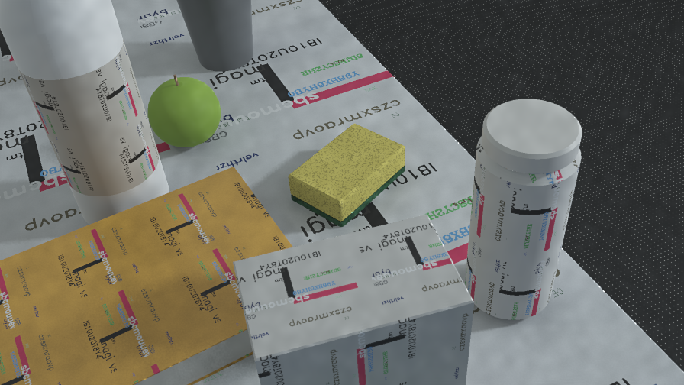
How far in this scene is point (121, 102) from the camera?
0.522 meters

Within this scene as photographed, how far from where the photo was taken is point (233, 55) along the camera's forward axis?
0.744 meters

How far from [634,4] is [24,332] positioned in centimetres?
234.0

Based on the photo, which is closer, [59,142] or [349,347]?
[349,347]

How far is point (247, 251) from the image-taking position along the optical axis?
522 mm

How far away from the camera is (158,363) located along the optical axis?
1.493 feet

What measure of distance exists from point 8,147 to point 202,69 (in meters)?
0.209

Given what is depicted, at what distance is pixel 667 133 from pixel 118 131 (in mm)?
1689

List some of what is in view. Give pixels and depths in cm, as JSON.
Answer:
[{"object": "jar", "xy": [521, 205], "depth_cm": 41.8}, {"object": "sponge", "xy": [347, 174], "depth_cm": 57.9}]

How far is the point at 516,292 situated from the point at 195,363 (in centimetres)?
21.8

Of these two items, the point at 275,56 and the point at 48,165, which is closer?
the point at 48,165

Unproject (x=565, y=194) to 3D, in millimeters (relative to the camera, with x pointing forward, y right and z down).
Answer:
(419, 132, 1)

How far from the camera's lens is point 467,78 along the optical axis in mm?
2107

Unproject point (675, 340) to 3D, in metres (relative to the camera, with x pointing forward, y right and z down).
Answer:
(1.402, 0.661, 0.293)

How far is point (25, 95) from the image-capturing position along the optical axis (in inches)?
29.33

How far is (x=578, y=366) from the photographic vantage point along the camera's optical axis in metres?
0.468

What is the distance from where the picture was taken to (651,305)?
146.6cm

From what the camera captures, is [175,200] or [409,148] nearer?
[175,200]
